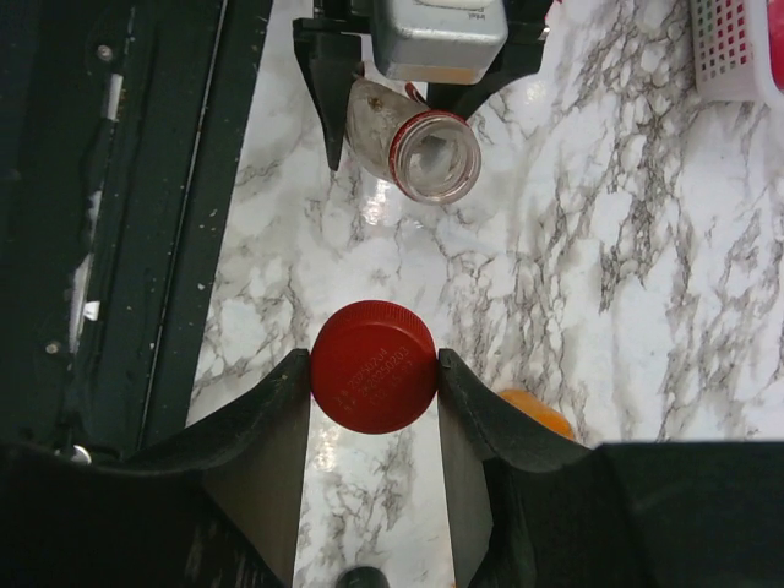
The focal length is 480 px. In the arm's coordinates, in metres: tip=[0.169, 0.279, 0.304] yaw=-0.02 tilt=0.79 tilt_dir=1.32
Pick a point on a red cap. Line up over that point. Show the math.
Red cap: pixel (374, 364)
Spot straight below the gripper: (375, 360)
Gap right in the image ≈ -0.003 m
Gap up in the image ≈ 0.002 m
Image right, in the arm's axes = (cos(yaw), sin(yaw)) = (cos(-0.02), sin(-0.02)) = (1.000, -0.020)
Image up, in the arm's axes = (-sin(yaw), cos(yaw)) = (0.020, 1.000)
Move = gap right × image right + gap up × image up = -0.003 × (1.000, -0.020) + 0.002 × (0.020, 1.000) = (-0.003, 0.002) m
New position = tip + move = (0.169, 0.279) + (-0.003, 0.002) = (0.166, 0.281) m
Length of the move = √((-0.003)² + 0.002²) = 0.004 m
Lined up to begin with (within 0.02 m)? 0.004 < 0.02, so yes
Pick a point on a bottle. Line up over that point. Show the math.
Bottle: pixel (420, 147)
Spot straight below the gripper: (375, 360)
Gap right in the image ≈ 0.031 m
Gap up in the image ≈ 0.077 m
Image right, in the arm's axes = (cos(yaw), sin(yaw)) = (cos(-0.02), sin(-0.02)) = (1.000, -0.020)
Image up, in the arm's axes = (-sin(yaw), cos(yaw)) = (0.020, 1.000)
Move = gap right × image right + gap up × image up = 0.031 × (1.000, -0.020) + 0.077 × (0.020, 1.000) = (0.033, 0.076) m
New position = tip + move = (0.169, 0.279) + (0.033, 0.076) = (0.202, 0.355) m
Length of the move = √(0.033² + 0.076²) = 0.083 m
Lined up to begin with (within 0.02 m)? 0.083 ≥ 0.02, so no
